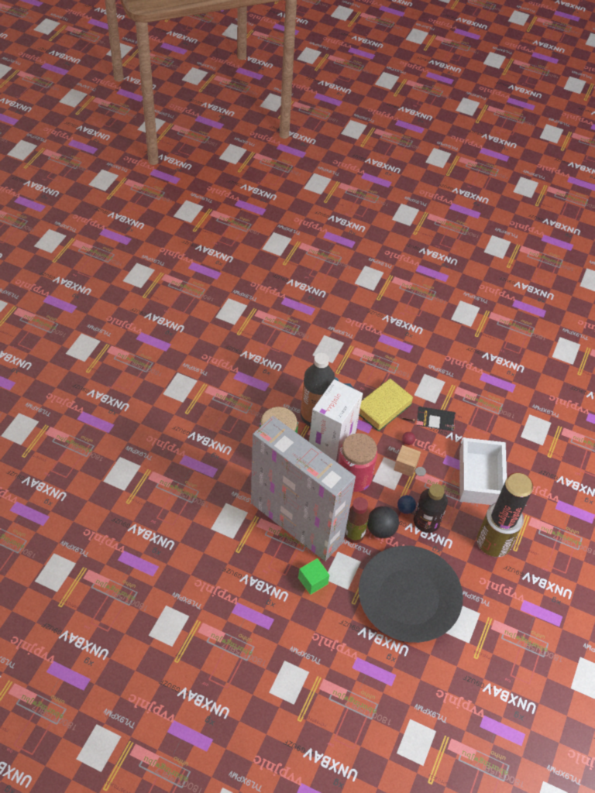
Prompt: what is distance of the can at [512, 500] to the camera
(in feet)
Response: 6.1 feet.

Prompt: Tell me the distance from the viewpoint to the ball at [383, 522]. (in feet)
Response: 6.5 feet.

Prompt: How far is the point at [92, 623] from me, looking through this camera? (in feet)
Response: 6.2 feet.

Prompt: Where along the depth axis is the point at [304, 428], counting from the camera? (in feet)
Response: 7.2 feet.

